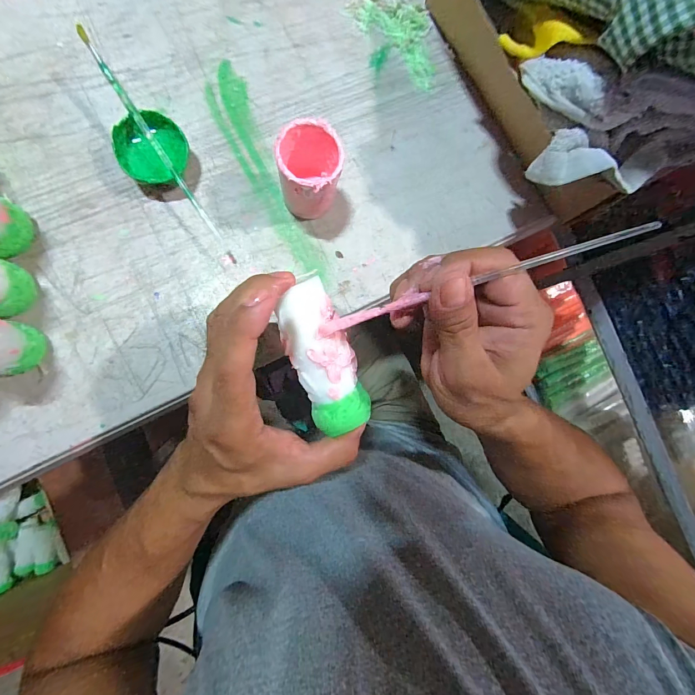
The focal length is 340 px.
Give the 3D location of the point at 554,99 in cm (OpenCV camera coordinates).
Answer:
(15.2, -18.3, 25.3)

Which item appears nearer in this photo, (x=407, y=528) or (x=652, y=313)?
(x=407, y=528)

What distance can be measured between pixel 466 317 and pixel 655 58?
0.21m

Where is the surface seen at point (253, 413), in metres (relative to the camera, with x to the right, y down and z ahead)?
(-0.053, 0.037, 0.194)

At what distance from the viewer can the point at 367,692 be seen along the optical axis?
17.3 cm

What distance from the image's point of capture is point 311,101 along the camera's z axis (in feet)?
1.05

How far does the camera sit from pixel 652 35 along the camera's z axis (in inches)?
7.86

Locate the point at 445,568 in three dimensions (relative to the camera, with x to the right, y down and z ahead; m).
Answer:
(0.064, 0.143, 0.223)

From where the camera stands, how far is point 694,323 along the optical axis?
1.833 ft

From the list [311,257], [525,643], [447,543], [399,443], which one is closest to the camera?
[525,643]

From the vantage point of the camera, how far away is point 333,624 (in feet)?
0.68

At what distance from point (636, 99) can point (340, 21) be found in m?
0.27

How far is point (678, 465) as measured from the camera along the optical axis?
69.4cm

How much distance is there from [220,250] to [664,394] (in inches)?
31.52

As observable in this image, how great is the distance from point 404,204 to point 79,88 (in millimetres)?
297

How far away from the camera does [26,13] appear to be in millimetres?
292

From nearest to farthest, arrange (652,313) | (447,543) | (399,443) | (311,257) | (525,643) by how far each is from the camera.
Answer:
(525,643)
(447,543)
(311,257)
(399,443)
(652,313)

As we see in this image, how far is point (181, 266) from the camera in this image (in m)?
0.29

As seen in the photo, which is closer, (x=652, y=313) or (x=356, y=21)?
(x=356, y=21)

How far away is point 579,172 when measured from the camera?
0.26 metres

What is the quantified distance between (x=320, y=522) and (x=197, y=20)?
0.46m

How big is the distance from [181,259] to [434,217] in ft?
0.77

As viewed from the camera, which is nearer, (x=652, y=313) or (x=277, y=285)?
(x=277, y=285)
